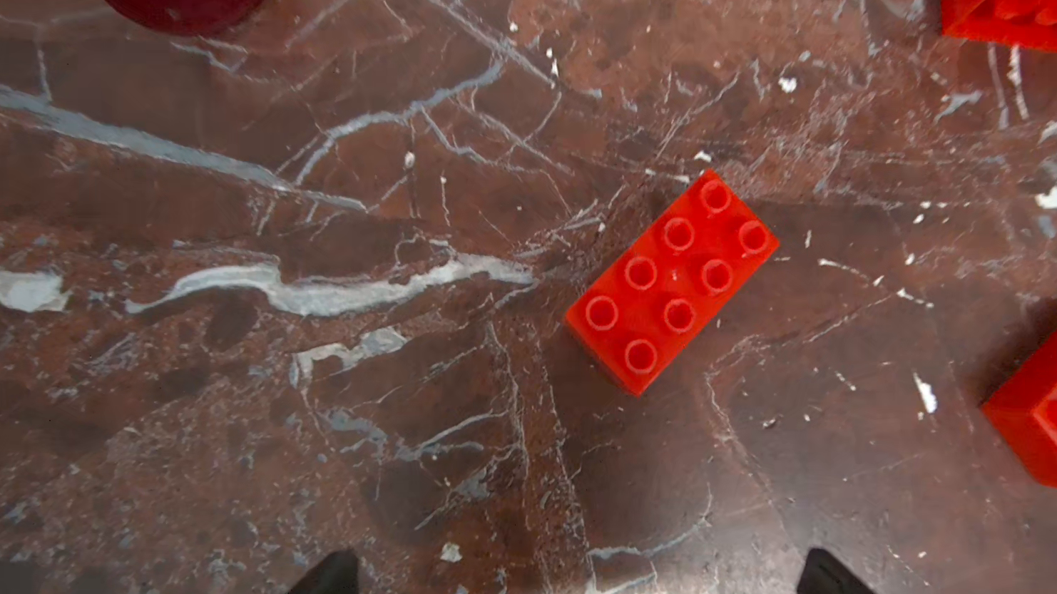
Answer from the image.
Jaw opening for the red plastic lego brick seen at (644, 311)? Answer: 3.1 cm
